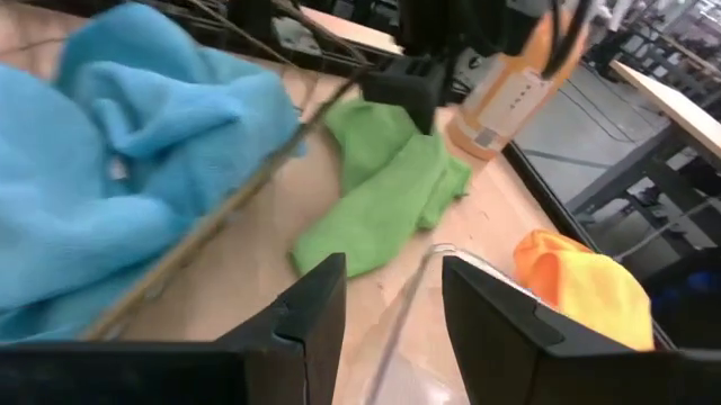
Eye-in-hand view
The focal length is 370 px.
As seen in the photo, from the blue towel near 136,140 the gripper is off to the right.
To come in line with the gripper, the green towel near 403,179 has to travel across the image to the left.
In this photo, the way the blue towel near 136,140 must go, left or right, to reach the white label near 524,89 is right.
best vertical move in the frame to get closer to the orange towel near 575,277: down
